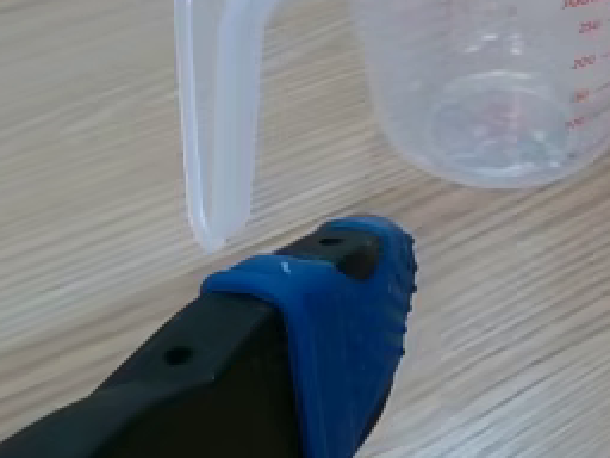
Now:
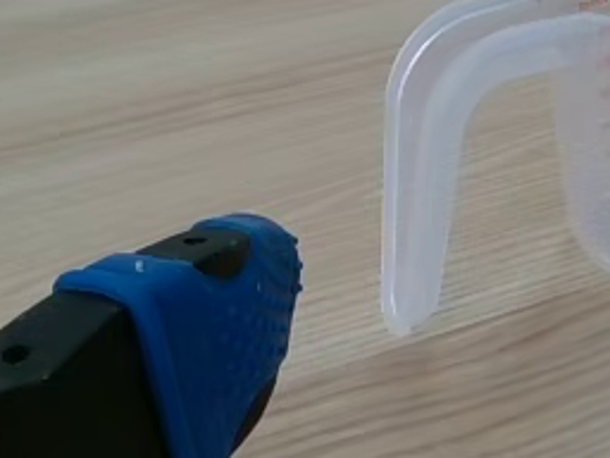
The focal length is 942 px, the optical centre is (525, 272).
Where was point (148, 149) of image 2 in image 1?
out of view
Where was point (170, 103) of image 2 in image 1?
out of view
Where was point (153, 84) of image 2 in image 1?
out of view
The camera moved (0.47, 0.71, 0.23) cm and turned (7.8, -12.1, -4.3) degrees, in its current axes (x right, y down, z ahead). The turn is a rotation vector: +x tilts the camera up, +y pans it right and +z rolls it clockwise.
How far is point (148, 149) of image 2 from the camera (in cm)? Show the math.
Match in image 1: out of view, so can't triangulate
Depth ≈ 35.8 cm
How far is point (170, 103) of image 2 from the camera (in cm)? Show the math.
Match in image 1: out of view, so can't triangulate
Depth ≈ 38.9 cm
